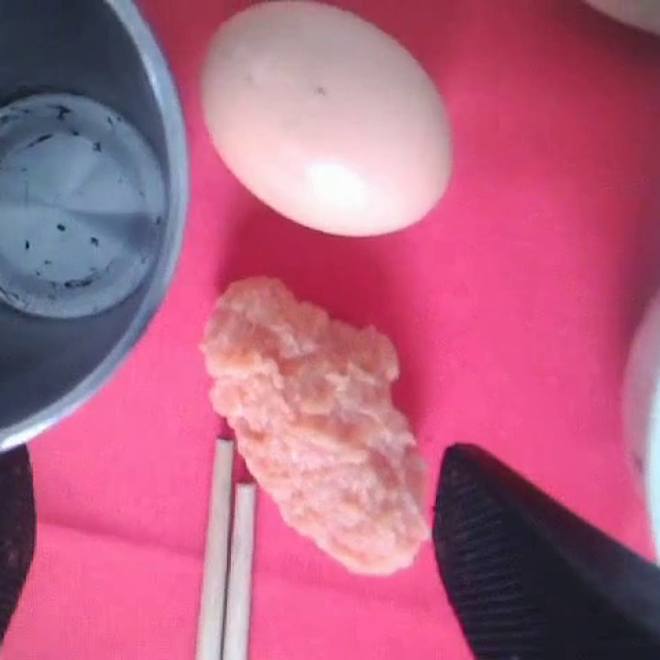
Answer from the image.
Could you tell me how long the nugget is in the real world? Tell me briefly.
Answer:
Around 0.068m, longest side.
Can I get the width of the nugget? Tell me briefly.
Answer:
I'd put it at 0.037m.
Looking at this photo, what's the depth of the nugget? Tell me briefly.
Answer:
0.146m from the camera.
